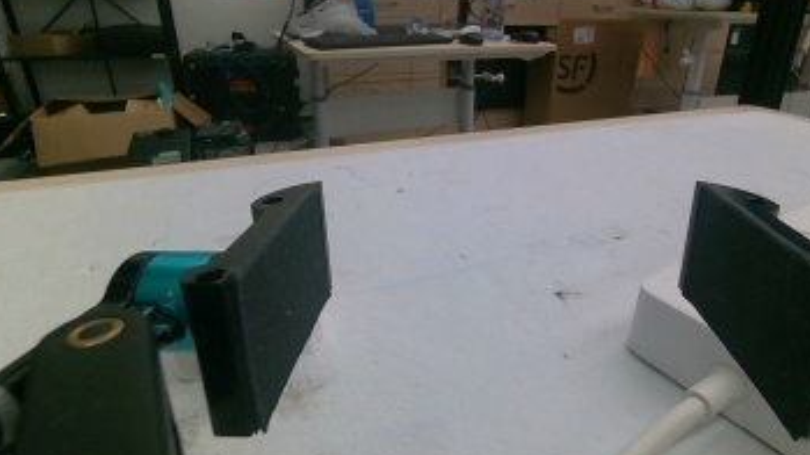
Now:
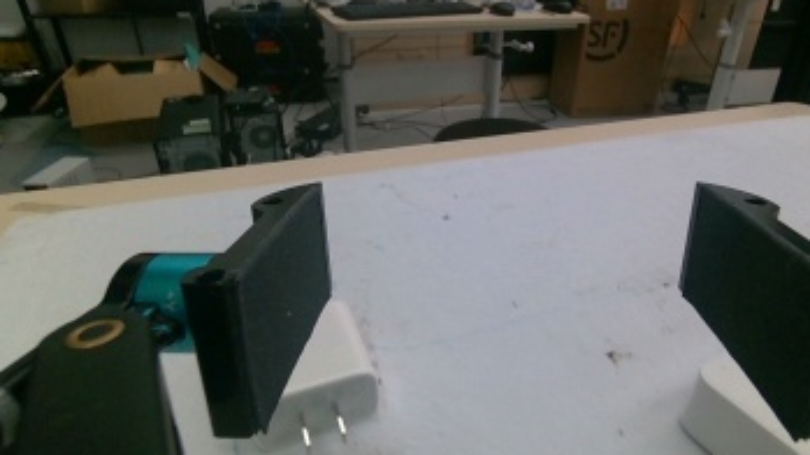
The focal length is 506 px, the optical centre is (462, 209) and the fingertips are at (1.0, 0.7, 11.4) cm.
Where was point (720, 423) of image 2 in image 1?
[664, 334]
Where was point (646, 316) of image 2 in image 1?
[597, 263]
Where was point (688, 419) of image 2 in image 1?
[634, 341]
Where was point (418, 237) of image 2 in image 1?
[369, 206]
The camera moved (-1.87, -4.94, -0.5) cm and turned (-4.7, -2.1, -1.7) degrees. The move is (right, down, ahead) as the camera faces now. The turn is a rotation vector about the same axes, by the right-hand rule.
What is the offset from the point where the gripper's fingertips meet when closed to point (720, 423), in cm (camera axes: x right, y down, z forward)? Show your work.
In image 1: (664, 334)
Lens distortion: small
With the camera's turn undone = (664, 334) rotated by (4.7, 2.1, 1.7) degrees = (679, 298)
Parallax in y = 298 - 423 = -125 px
Pixels from centre = 298 - 209 = 89 px
Depth = (focal length · move down - pixels from centre · move ahead) / parallax = (506 · (-4.94) - 89 · (-0.5)) / (-125) = (-2499.64 - (-44.5)) / (-125) = -2455.14 / (-125) = 19.6 cm
Right of the camera ≈ 10.1 cm
Down from the camera ≈ 8.5 cm
Offset = (right, down, depth) - fingertips = (10.1, 8.5, 19.6) - (1.0, 0.7, 11.4) = (9.1, 7.8, 8.2) cm
Would the fingertips close on that exact spot? no
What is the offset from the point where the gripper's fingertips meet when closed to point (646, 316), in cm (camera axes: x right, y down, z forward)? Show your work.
In image 1: (597, 263)
Lens distortion: small
With the camera's turn undone = (597, 263) rotated by (4.7, 2.1, 1.7) degrees = (615, 226)
Parallax in y = 226 - 316 = -90 px
Pixels from centre = 226 - 209 = 17 px
Depth = (focal length · move down - pixels from centre · move ahead) / parallax = (506 · (-4.94) - 17 · (-0.5)) / (-90) = (-2499.64 - (-8.5)) / (-90) = -2491.14 / (-90) = 27.7 cm
Right of the camera = (x - centre x) · depth / focal length = (646 - 462) · 27.7 / 506 = 10.1 cm
Down from the camera = (y - centre y) · depth / focal length = (316 - 209) · 27.7 / 506 = 5.9 cm
Offset = (right, down, depth) - fingertips = (10.1, 5.9, 27.7) - (1.0, 0.7, 11.4) = (9.1, 5.2, 16.3) cm
Would the fingertips close on that exact spot? no
